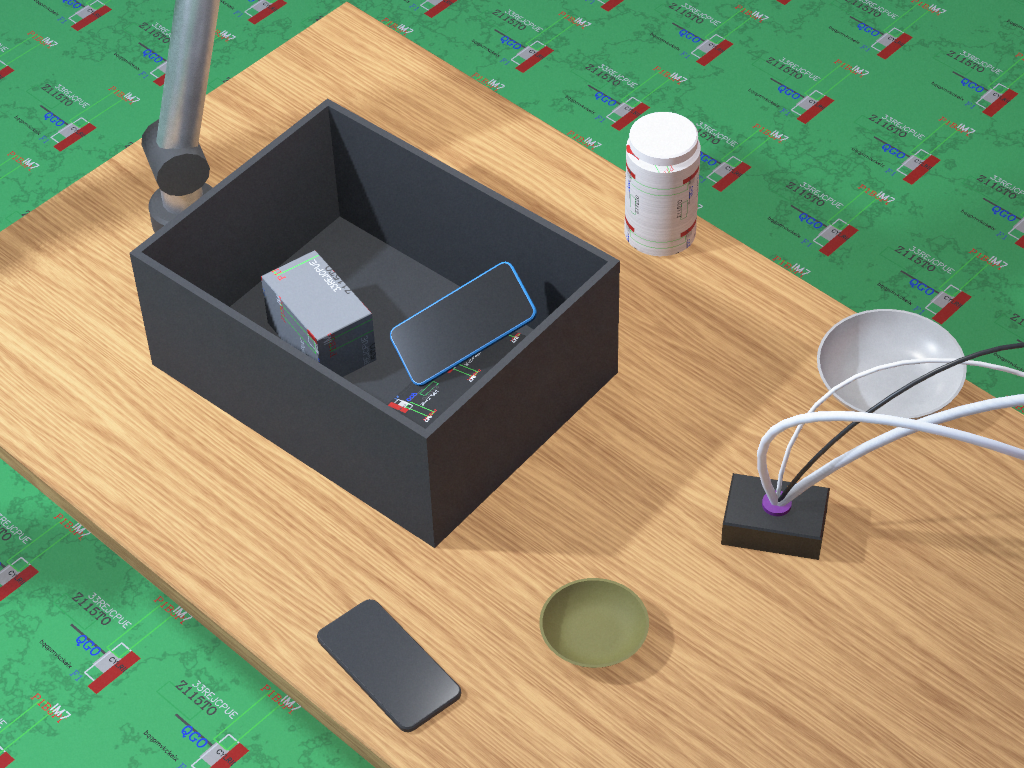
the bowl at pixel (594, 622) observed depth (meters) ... 2.2
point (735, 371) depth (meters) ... 2.5
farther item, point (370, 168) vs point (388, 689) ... point (370, 168)
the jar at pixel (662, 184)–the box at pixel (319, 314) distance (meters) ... 0.4
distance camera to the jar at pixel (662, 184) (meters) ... 2.5
